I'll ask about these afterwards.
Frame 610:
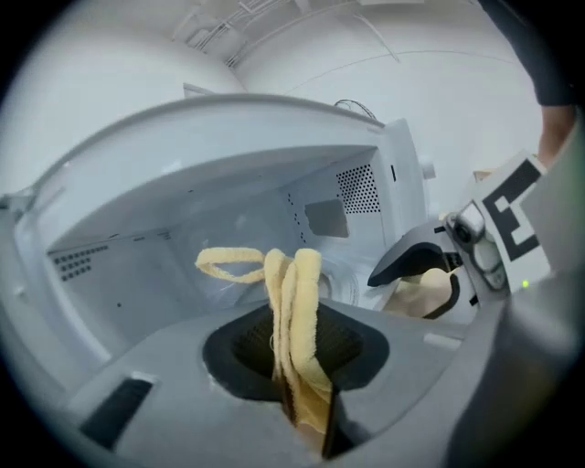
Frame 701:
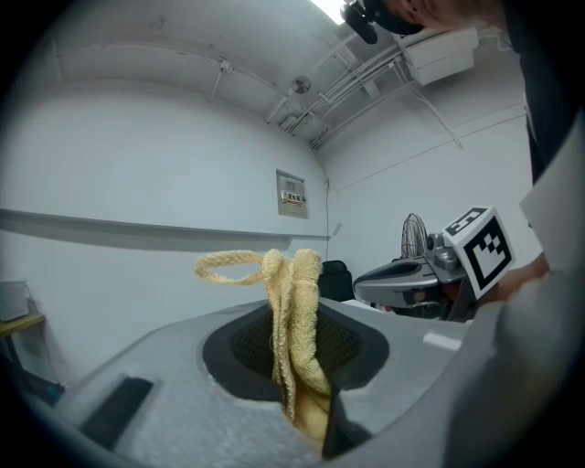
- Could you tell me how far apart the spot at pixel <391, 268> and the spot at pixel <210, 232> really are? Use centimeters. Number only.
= 119.5
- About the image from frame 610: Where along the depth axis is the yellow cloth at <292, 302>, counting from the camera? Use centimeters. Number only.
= 7.5
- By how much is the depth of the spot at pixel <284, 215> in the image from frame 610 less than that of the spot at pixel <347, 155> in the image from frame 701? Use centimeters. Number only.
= 141.3
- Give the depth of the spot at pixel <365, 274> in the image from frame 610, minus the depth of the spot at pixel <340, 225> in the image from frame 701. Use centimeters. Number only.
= -164.1
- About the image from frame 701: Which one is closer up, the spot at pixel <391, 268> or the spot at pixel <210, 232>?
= spot at pixel <391, 268>
